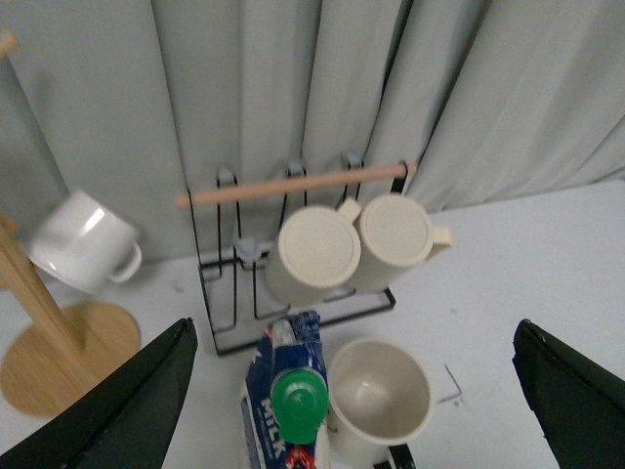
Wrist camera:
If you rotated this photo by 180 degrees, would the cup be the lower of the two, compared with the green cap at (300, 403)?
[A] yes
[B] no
A
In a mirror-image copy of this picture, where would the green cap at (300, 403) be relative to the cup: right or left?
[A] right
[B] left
B
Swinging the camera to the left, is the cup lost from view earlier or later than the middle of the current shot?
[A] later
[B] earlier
A
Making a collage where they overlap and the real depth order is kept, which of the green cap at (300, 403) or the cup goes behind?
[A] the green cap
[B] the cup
B
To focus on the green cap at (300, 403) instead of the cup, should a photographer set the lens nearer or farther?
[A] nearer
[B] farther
A
